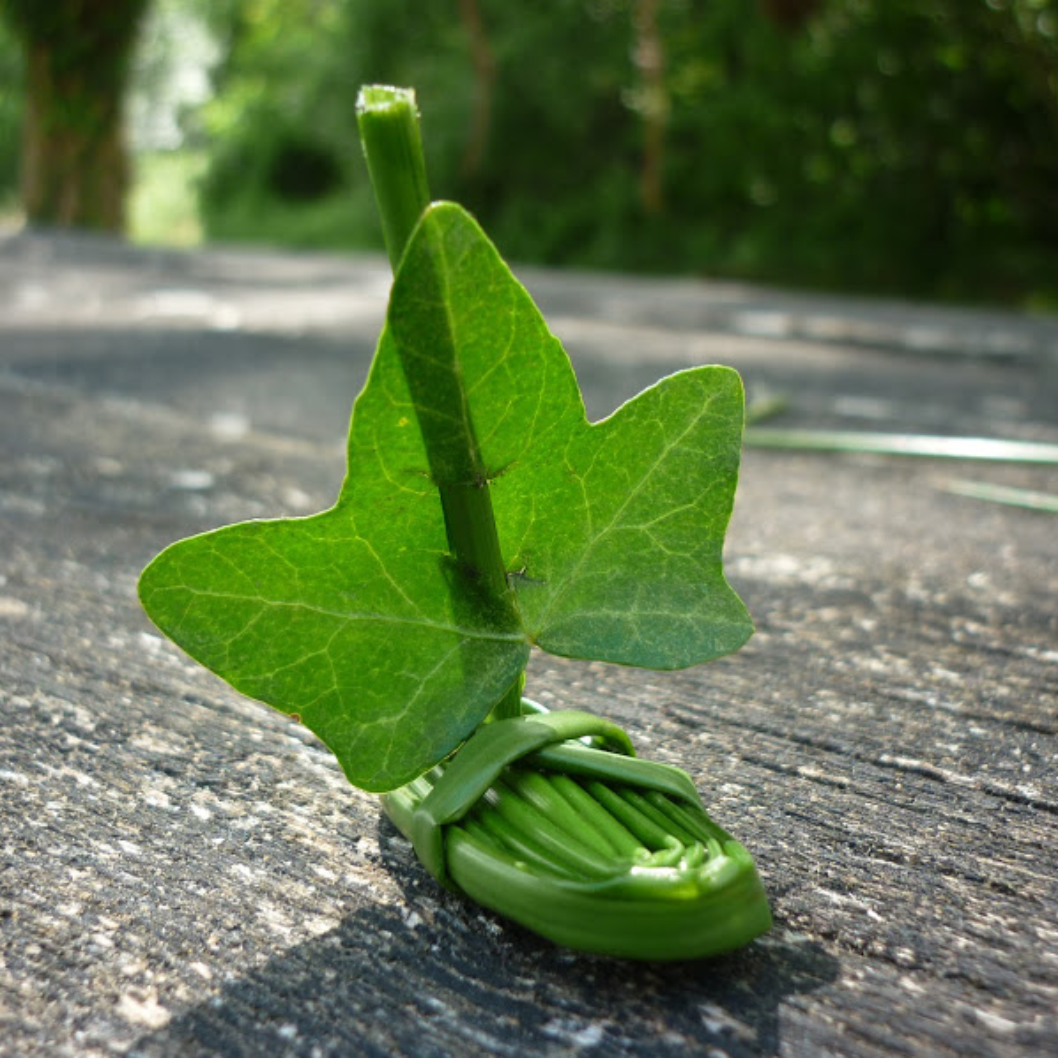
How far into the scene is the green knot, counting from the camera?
~0.176 m
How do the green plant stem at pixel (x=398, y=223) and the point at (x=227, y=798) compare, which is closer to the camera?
the green plant stem at pixel (x=398, y=223)
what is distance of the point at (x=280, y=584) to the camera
~0.185 m
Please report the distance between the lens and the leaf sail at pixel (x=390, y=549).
~0.187 m
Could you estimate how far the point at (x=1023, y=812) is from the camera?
~0.208 m
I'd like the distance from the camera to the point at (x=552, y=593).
~0.191 m
